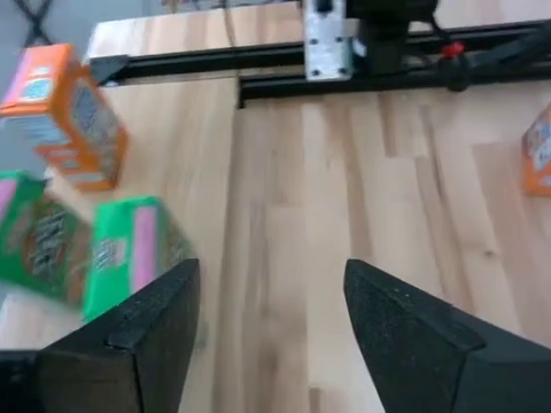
the small green cardboard cereal box at (x=13, y=240) side relative to gripper (left/right): left
the small green cardboard cereal box at (x=13, y=240) ahead of fingertips along the approach axis: 4.8 inches
